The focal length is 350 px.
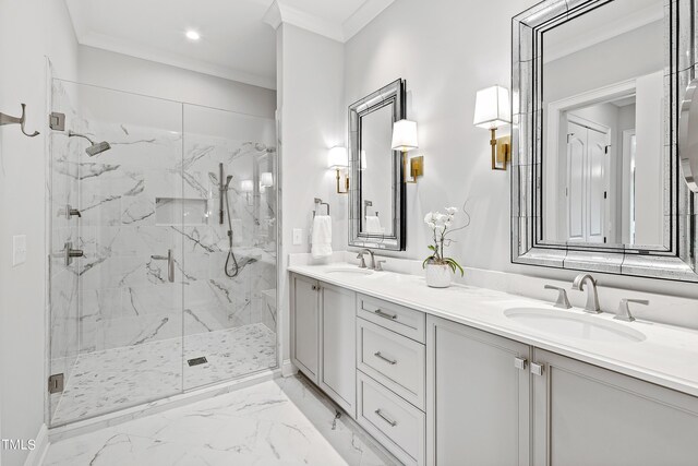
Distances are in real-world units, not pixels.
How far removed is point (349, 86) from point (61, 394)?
2.97 metres

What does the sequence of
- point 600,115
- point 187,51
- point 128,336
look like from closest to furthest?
point 600,115 < point 128,336 < point 187,51

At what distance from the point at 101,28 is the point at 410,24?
2.63 meters

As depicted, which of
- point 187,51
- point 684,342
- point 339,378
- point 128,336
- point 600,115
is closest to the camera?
point 684,342

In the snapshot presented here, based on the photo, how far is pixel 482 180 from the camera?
1.89 metres

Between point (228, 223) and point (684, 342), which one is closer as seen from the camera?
point (684, 342)

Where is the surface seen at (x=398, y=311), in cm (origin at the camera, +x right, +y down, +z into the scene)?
(23, 37, 161)

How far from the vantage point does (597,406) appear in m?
0.94

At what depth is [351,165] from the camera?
9.43ft

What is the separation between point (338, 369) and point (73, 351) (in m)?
1.75

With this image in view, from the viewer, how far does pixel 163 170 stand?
8.05 feet

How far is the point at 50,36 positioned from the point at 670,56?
3014mm

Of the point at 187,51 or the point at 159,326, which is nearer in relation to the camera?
the point at 159,326

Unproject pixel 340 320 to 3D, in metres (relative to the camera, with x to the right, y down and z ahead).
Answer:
(-0.05, 0.52, 2.07)

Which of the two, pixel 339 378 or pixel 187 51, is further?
pixel 187 51

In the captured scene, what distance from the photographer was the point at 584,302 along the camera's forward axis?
1432 mm

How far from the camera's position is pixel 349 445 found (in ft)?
6.02

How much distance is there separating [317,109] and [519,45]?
165 centimetres

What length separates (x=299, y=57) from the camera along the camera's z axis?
9.24ft

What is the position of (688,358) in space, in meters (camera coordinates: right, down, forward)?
(0.89, 0.33, 0.91)

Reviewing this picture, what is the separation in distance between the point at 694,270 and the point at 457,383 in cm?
89

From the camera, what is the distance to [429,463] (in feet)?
4.70

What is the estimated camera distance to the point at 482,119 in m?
1.71
